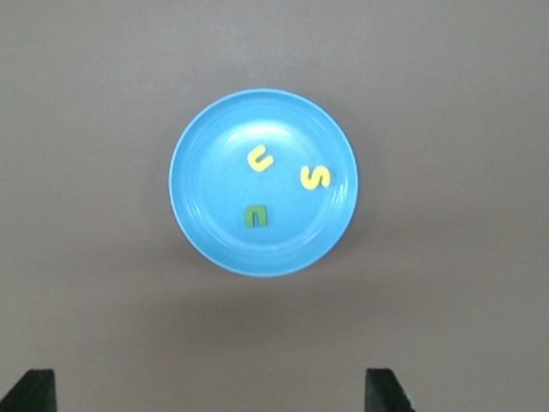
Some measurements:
How much is the distance from the blue plate seen at (216, 189) to the spot at (133, 411)? Reply in plain English.
The blue plate seen at (216, 189) and the spot at (133, 411) are 10.9 in apart.
Tell me how far into the scene the blue plate seen at (216, 189) sits, measured from the camera. Reply in plain English.
Seen from the camera, the blue plate seen at (216, 189) lies at a depth of 22.2 in.
How far away from the viewer does the spot at (507, 64) sit? Reply in plain English.
Looking through the camera, the spot at (507, 64) is about 22.1 in away.
How far into the scene is the spot at (370, 69), counting from the camera? Reply in plain English.
From where the picture was taken, the spot at (370, 69) is about 22.0 in away.
I need the actual distance from the spot at (35, 42) to the spot at (175, 54), not the on-screen one. Reply in plain English.
A straight line from the spot at (35, 42) to the spot at (175, 54) would be 6.0 in long.
Need depth of the spot at (324, 37) from the camera. Reply in plain English.
In camera coordinates, the spot at (324, 37) has a depth of 21.7 in.
